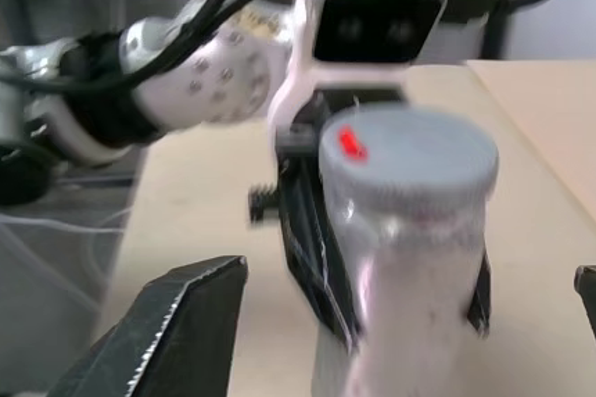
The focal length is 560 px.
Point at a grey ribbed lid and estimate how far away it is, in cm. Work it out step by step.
Pixel: (395, 157)
Edges: (320, 158), (498, 158)
Span in the image = 498 - 320 = 178 px
Actual span: about 4.8 cm
Distance from the camera = focal length * actual span / span in the image = 560 * 4.8 / 178 = 15.1 cm
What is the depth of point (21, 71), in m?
0.282
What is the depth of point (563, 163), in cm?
56.2
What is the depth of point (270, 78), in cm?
28.4
